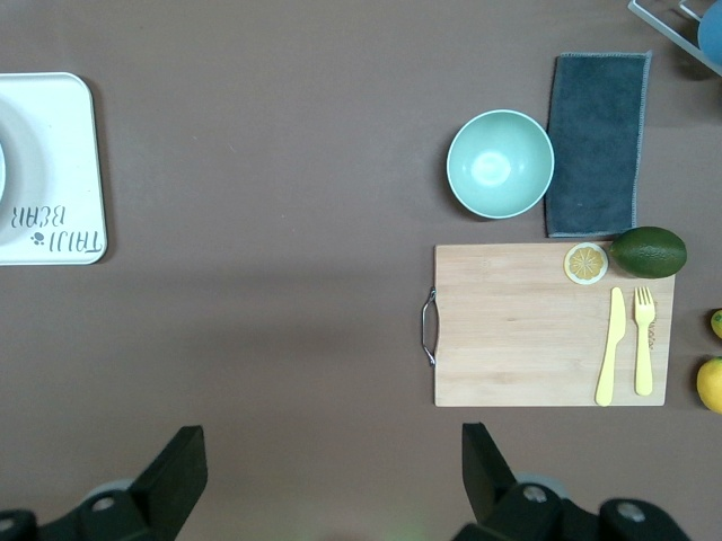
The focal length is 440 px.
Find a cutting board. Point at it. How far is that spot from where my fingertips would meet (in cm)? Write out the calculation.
Where the fingertips would meet: at (334, 431), depth ≈ 16.4 cm
Cutting board: at (522, 331), depth ≈ 61.9 cm
Ahead = object depth − fingertip depth = 61.9 − 16.4 = 45.5 cm
Right of the fingertips ≈ 23.7 cm
Down from the fingertips ≈ 2.5 cm
Straight-line distance = √(ahead² + right² + down²) = √(45.5² + 23.7² + 2.5²) = 51.4 cm
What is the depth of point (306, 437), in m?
0.66
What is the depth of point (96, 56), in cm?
59.6
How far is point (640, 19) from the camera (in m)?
0.56
